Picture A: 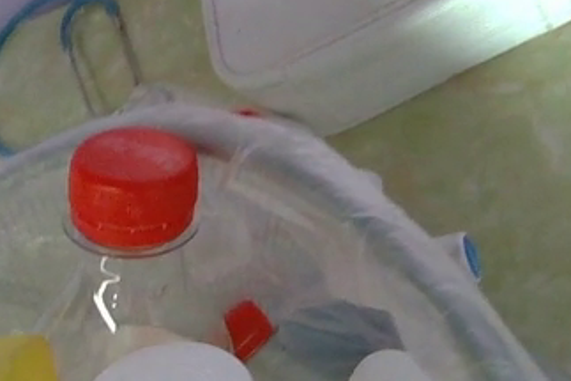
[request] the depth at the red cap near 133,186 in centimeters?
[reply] 15.7
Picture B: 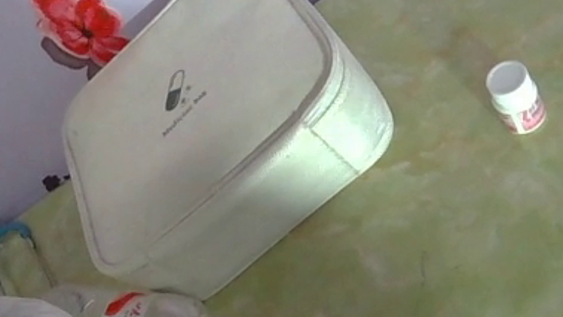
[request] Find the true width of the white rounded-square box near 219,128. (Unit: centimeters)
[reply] 26.0
